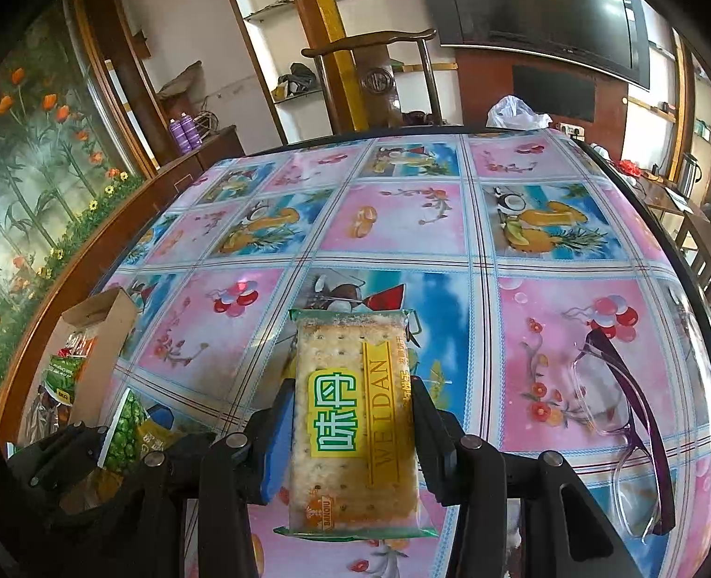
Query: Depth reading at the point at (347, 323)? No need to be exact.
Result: 13 centimetres
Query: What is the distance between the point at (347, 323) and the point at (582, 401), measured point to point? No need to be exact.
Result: 14 centimetres
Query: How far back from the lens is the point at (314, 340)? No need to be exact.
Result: 12 centimetres
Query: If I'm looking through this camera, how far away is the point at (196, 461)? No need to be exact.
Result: 6 centimetres
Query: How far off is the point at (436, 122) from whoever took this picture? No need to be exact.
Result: 86 centimetres
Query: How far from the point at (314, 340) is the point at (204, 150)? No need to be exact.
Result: 154 centimetres
